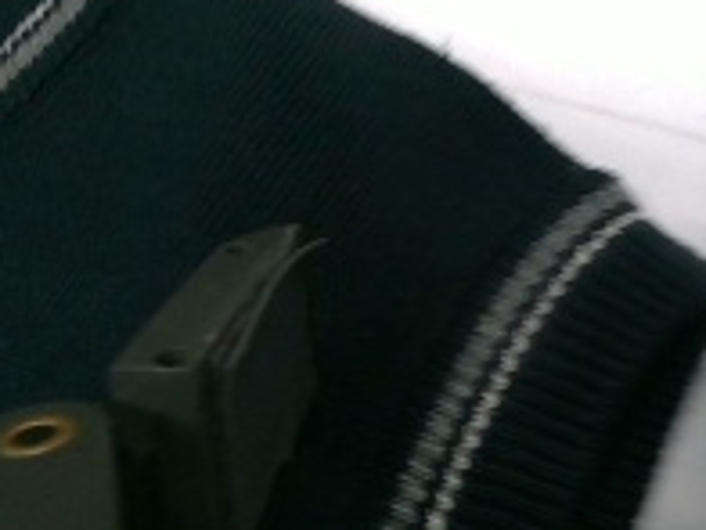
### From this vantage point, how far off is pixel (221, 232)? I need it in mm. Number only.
126

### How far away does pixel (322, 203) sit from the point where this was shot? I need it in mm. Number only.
120

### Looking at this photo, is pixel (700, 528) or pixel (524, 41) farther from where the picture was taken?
pixel (524, 41)

